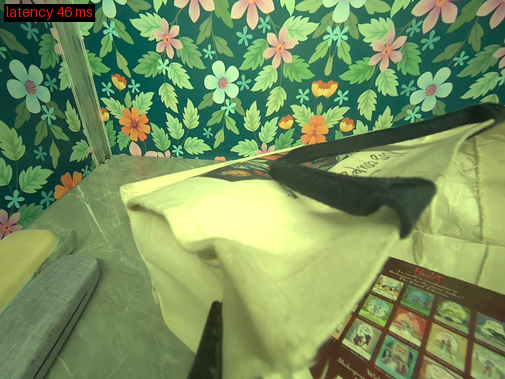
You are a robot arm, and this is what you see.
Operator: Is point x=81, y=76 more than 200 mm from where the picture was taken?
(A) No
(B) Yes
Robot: B
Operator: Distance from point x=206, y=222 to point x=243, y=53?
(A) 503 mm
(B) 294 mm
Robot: A
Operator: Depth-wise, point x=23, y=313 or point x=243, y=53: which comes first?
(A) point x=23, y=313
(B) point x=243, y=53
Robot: A
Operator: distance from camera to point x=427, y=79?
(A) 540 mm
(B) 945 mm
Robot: A
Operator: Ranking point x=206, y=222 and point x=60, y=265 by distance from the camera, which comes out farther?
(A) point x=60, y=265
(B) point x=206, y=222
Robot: A
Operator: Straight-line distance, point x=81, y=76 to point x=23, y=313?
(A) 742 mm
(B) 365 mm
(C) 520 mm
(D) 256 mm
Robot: C
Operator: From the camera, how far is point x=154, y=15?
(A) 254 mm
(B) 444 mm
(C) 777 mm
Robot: B
